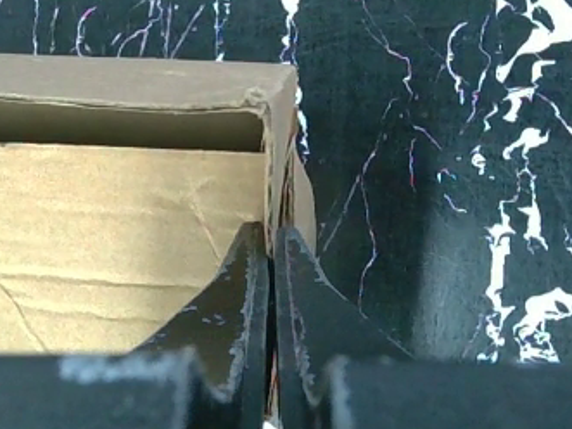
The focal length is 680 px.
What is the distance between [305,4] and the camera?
0.33m

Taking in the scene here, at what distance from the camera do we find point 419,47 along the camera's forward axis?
0.33 m

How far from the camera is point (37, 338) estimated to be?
158 mm

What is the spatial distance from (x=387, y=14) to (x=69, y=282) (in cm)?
22.8

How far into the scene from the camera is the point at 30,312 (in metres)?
0.16

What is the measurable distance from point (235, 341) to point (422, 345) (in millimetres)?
253

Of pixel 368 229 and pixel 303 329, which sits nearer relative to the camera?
pixel 303 329

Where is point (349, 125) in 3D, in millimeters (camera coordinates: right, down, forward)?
(31, -44, 329)

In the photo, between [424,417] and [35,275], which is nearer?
[424,417]

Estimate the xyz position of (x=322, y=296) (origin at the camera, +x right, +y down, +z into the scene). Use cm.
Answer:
(0.5, 1.2, 10.3)

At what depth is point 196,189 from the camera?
151 millimetres

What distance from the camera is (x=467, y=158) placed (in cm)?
32.3

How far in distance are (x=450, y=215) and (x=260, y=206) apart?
19.4 centimetres

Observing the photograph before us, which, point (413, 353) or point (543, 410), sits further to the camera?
point (413, 353)

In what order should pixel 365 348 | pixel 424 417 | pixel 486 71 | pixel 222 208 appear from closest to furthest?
pixel 424 417 < pixel 365 348 < pixel 222 208 < pixel 486 71

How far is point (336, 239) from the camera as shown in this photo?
1.083 ft

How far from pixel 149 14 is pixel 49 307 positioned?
22.2cm

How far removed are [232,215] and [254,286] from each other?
0.139 ft

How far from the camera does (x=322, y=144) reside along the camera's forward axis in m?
0.33

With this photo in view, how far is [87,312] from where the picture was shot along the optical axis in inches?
6.15

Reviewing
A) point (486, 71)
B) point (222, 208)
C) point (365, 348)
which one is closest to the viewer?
point (365, 348)

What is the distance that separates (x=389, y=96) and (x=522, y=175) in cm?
7.3

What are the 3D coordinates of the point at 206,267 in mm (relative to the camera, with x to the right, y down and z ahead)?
(-18, 11, 152)
